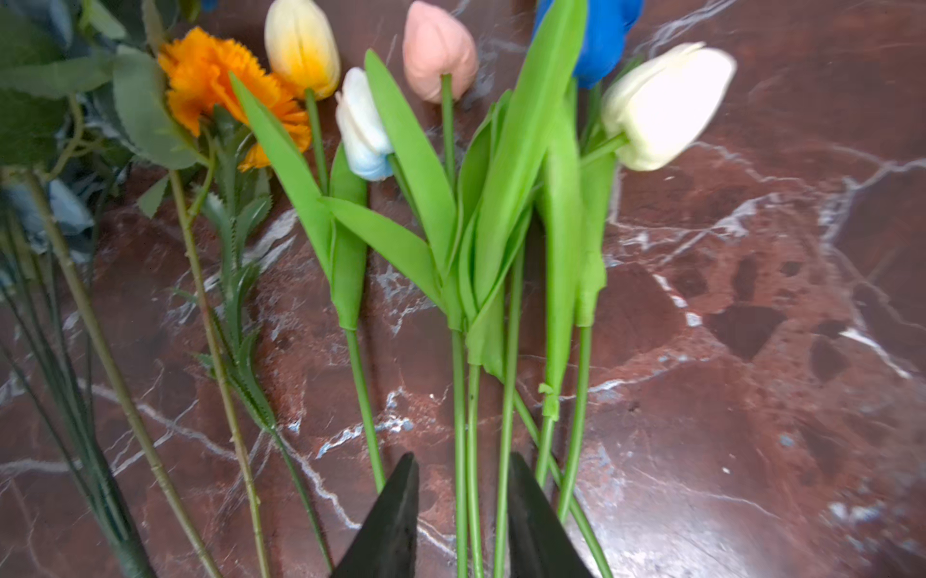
<question>If air were blown at the orange bloom from the photo's middle outward, which way would the orange bloom be pushed, left or right? Return JSON.</question>
<answer>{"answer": "left"}</answer>
<question>After a 180-degree roll of the camera about its lens axis, is the orange bloom pictured to the right or left of the pale blue-white tulip located at (363, 130)? Return JSON.</question>
<answer>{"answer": "right"}</answer>
<question>If I crop a thin strip at a time from the left side, which of the pink tulip located at (437, 49) or the white tulip located at (660, 104) stays in the picture longer? Return JSON.</question>
<answer>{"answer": "the white tulip"}</answer>
<question>To push the yellow tulip located at (301, 44) off the farther of the photo's left and right edges, which side of it do I poke, left or right? Return JSON.</question>
<answer>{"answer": "left"}</answer>
<question>If the arm on the image's left takes whichever of the two is further left, which does it take, the blue tulip located at (601, 44) or the pale blue-white tulip located at (363, 130)? Return JSON.</question>
<answer>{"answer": "the pale blue-white tulip"}</answer>
<question>If the image were mirrored left-to-right, which side would the white tulip located at (660, 104) be on relative to the yellow tulip located at (301, 44), right or left? Return JSON.</question>
<answer>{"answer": "left"}</answer>
